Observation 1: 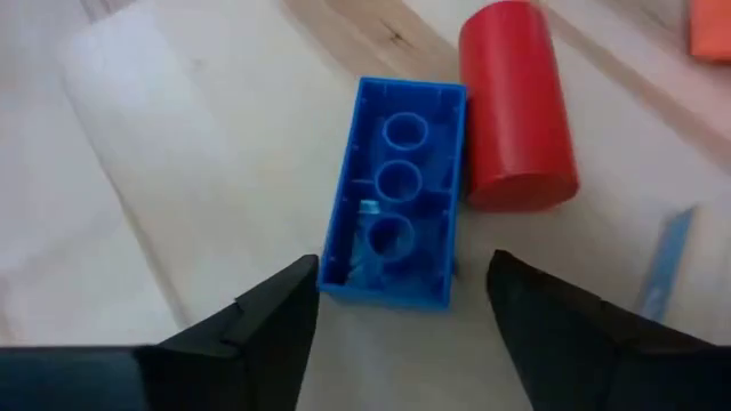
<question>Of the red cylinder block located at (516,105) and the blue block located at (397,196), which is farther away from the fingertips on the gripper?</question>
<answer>the red cylinder block</answer>
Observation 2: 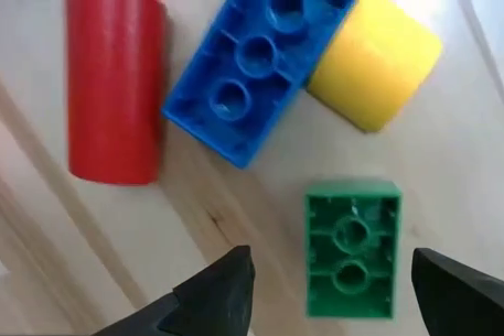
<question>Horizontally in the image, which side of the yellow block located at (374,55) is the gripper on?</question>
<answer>left</answer>
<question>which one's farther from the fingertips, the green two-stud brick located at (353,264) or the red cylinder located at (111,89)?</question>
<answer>the red cylinder</answer>
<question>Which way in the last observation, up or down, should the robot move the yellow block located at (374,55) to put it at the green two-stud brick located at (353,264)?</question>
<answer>down</answer>
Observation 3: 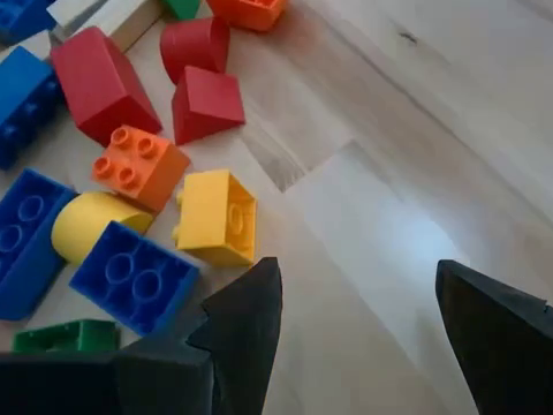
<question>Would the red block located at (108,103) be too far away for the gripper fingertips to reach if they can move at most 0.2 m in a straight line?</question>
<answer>no</answer>
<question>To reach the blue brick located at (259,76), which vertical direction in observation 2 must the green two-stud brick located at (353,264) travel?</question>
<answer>up</answer>
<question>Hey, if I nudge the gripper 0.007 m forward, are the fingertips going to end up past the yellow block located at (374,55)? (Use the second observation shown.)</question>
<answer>no</answer>
